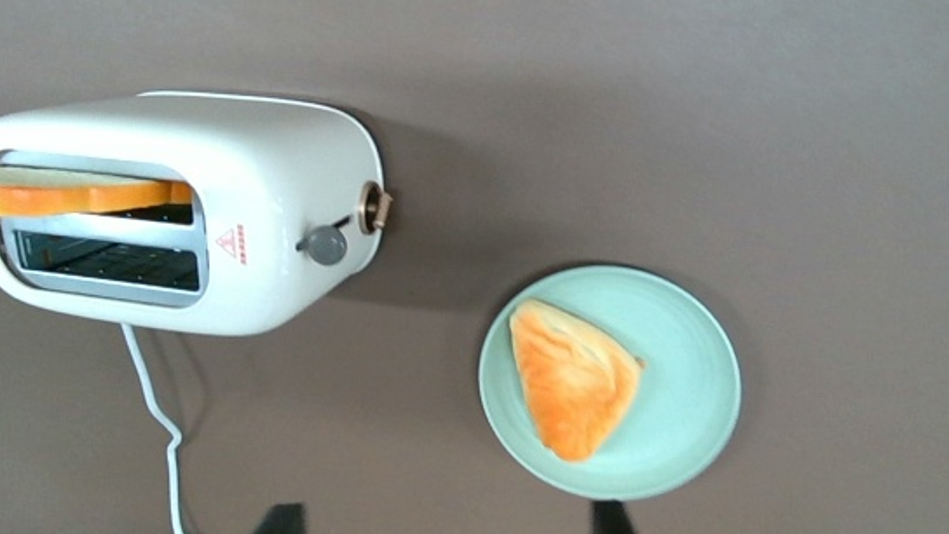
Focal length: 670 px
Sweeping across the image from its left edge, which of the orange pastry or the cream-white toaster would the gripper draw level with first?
the cream-white toaster
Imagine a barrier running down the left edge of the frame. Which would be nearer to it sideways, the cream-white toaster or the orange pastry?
the cream-white toaster
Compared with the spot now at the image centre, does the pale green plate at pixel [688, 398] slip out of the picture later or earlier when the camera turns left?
earlier
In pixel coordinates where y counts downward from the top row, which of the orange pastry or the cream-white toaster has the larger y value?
the orange pastry
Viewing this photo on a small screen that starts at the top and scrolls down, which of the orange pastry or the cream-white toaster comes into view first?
the cream-white toaster
